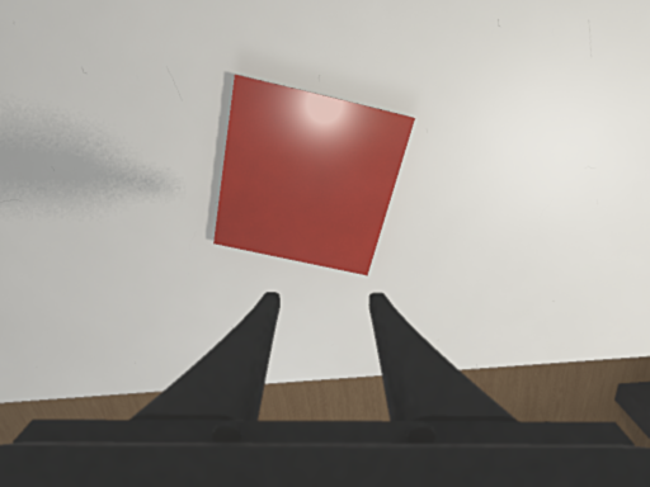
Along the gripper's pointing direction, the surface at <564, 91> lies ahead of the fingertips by 11.7 cm.
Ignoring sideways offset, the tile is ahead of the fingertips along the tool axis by 11.1 cm.
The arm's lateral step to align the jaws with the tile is 1.0 cm left.
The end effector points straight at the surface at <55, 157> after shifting 16.1 cm left and 2.8 cm up.
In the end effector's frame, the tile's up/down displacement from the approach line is 1.9 cm up.
